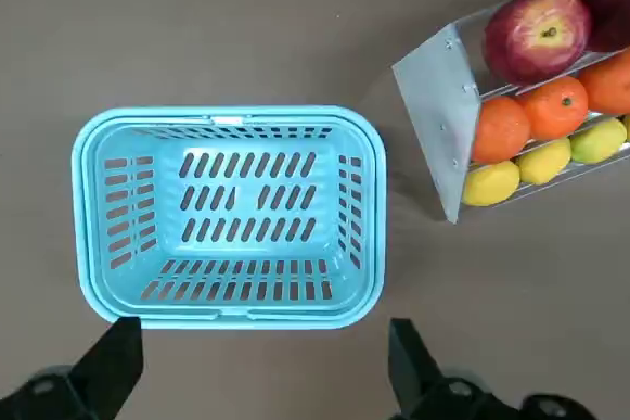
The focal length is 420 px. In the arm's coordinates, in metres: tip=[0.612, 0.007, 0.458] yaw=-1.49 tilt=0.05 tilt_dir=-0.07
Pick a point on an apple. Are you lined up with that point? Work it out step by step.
Apple: at (538, 35)
Going straight down, the gripper lands at: (287, 198)
Gap right in the picture ≈ 0.209 m
Gap up in the picture ≈ 0.159 m
Picture right, in the arm's axes = (cos(yaw), sin(yaw)) = (cos(-1.49), sin(-1.49)) = (0.081, -0.997)
Picture up, in the arm's axes = (-sin(yaw), cos(yaw)) = (0.997, 0.081)
Move = gap right × picture right + gap up × picture up = 0.209 × (0.081, -0.997) + 0.159 × (0.997, 0.081) = (0.175, -0.195) m
New position = tip + move = (0.612, 0.007) + (0.175, -0.195) = (0.787, -0.188) m
Distance to move = √(0.175² + (-0.195)²) = 0.262 m
Lined up (within 0.02 m)? 0.262 ≥ 0.02, so no
